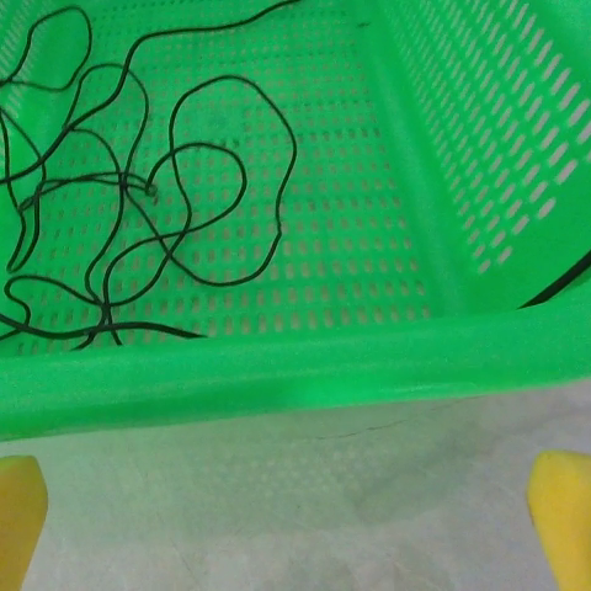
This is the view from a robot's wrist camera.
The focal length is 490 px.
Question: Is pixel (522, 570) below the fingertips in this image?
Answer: yes

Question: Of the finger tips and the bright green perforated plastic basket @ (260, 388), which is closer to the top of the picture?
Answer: the bright green perforated plastic basket @ (260, 388)

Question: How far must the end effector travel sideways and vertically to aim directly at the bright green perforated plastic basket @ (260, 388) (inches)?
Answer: left 0.2, then up 0.8

